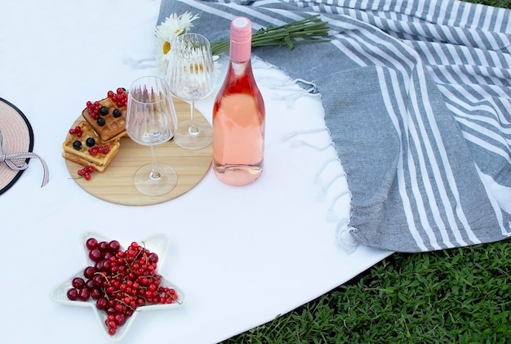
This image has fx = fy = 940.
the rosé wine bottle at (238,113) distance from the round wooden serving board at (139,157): 0.20 meters
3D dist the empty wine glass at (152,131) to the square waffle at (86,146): 0.17 meters
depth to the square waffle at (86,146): 1.53 meters
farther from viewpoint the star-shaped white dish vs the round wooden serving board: the round wooden serving board
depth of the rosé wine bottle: 1.47 meters
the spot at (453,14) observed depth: 1.91 meters
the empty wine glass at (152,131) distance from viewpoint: 1.42 meters
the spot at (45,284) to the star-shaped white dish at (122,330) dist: 0.15 meters
